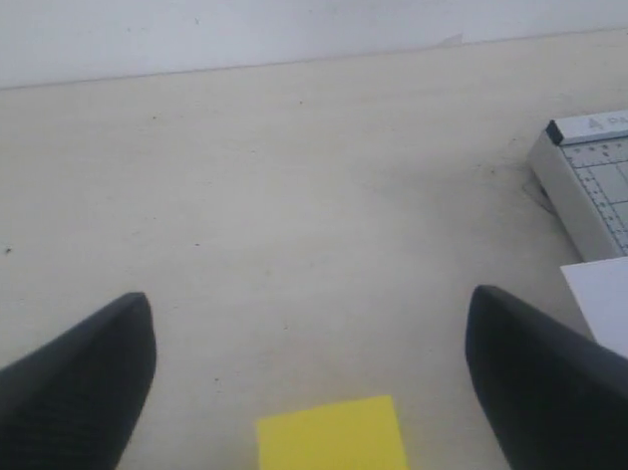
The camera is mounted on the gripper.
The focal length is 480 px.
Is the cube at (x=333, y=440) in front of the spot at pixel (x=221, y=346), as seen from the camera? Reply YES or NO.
YES

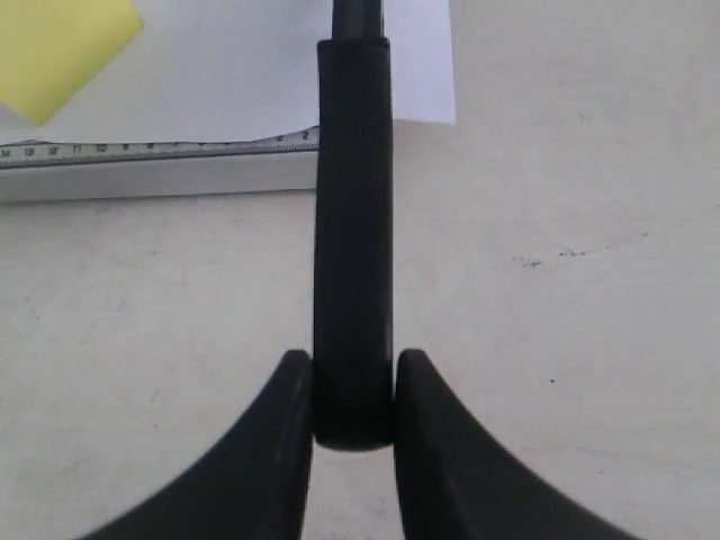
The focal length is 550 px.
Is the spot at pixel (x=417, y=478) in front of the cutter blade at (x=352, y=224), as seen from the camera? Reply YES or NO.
YES

